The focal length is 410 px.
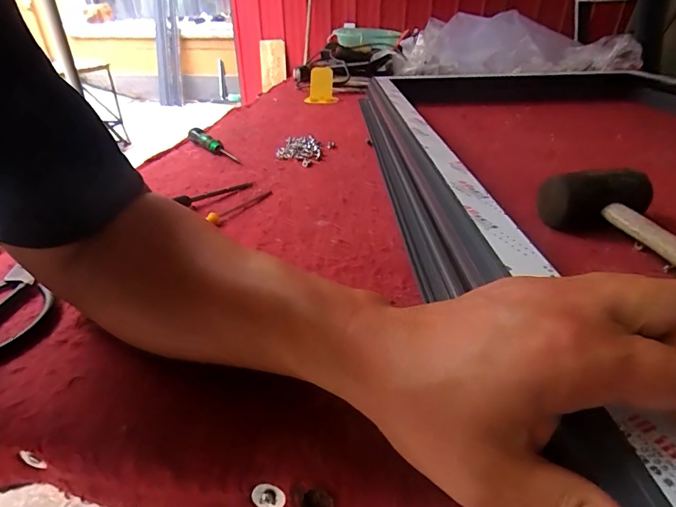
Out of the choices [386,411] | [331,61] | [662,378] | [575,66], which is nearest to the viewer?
[662,378]

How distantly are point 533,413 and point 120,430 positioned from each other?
8.76 inches

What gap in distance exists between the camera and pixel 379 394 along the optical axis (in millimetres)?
185

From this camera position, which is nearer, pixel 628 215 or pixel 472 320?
pixel 472 320

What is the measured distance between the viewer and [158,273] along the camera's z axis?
0.27m

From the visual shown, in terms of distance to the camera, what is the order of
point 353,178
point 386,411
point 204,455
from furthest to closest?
point 353,178 > point 204,455 > point 386,411

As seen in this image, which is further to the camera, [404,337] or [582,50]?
[582,50]

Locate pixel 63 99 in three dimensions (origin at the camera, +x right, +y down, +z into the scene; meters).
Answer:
(-0.188, -0.106, 0.279)

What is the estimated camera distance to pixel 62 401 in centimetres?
25.5

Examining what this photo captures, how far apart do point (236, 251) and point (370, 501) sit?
0.17m

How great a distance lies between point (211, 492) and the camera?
0.23 m

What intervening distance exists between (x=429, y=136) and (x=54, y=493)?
1.25 metres

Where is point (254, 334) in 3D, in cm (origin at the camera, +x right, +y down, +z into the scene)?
(-4.7, 4.5, 23.0)

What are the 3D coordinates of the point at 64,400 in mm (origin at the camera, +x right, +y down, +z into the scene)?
(-172, 92, 255)

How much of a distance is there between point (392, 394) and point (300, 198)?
1.226ft

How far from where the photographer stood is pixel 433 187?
41.7 centimetres

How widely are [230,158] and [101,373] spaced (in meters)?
0.47

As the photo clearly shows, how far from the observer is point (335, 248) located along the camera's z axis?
0.42 metres

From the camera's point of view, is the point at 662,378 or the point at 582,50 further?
the point at 582,50

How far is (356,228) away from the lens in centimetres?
45.7

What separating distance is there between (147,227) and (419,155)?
324 mm

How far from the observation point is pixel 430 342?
0.18m

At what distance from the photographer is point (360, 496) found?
0.702ft
